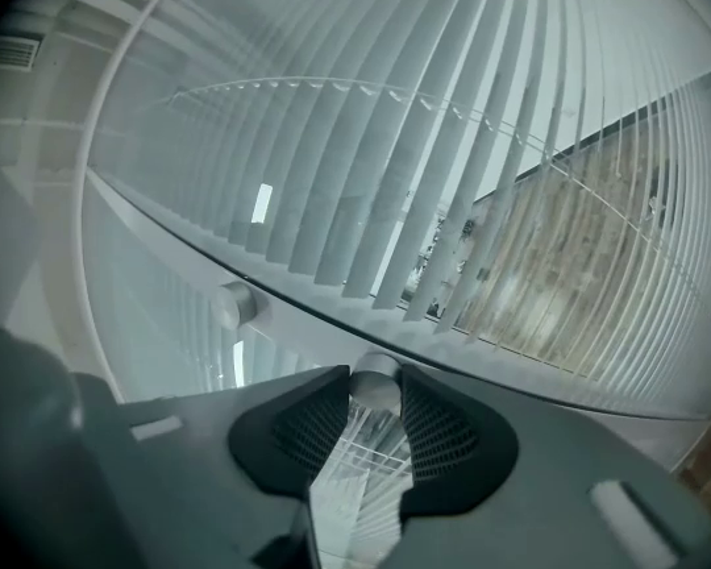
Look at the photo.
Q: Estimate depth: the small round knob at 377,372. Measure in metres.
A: 0.107 m.
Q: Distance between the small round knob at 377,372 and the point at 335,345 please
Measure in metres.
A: 0.031 m.
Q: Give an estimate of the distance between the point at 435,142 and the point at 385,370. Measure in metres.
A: 0.125 m.
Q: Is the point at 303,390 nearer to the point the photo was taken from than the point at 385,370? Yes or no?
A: Yes.
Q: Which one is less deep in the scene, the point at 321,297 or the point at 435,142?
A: The point at 435,142.
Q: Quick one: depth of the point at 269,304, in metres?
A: 0.129 m.
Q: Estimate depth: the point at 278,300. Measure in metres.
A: 0.126 m.
